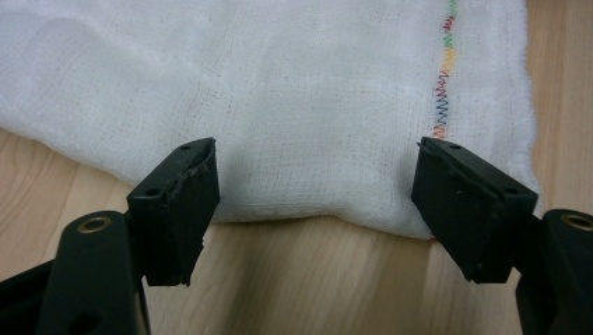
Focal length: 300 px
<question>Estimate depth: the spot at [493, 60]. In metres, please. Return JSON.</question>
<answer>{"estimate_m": 0.129}</answer>
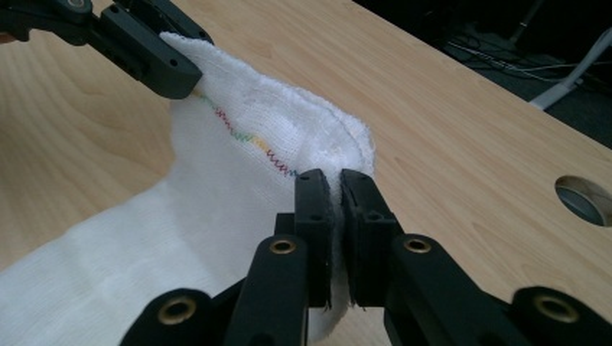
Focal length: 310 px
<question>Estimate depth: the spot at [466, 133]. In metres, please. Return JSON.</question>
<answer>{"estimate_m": 0.287}</answer>
